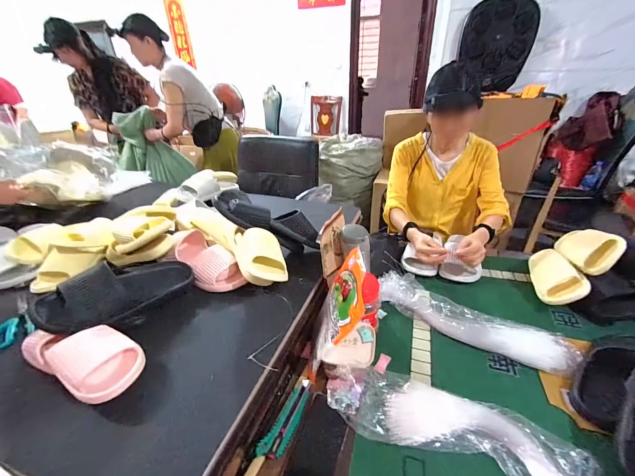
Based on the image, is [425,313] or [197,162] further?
[197,162]

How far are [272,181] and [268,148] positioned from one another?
0.599 ft

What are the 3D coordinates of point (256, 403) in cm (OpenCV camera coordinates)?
(-9.9, 26.7, 47.2)

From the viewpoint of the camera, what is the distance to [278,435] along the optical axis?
489 mm

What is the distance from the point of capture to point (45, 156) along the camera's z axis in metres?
1.268

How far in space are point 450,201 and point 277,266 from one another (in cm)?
78.0

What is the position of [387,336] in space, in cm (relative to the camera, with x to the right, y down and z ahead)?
(16.5, 23.5, 69.5)

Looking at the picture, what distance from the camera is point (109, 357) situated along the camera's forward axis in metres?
0.469

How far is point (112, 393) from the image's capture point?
1.416 feet

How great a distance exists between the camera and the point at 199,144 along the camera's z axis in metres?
1.876

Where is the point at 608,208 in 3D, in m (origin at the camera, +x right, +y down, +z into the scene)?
(1.822, -0.182, 1.830)

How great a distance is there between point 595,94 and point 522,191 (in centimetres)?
87.3

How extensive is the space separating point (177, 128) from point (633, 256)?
206.3 cm

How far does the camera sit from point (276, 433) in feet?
1.608

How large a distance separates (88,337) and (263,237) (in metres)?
0.366

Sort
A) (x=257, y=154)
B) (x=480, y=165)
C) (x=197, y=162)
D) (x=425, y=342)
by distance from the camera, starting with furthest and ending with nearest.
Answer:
(x=197, y=162), (x=257, y=154), (x=480, y=165), (x=425, y=342)

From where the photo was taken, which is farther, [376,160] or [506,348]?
[376,160]

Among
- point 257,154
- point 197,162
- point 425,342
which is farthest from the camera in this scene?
point 197,162

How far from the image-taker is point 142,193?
1.587m

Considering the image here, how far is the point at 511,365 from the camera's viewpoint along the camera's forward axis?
604 mm

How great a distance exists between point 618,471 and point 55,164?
1.954 meters

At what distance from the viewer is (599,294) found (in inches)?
27.01

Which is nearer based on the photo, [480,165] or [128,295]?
[128,295]
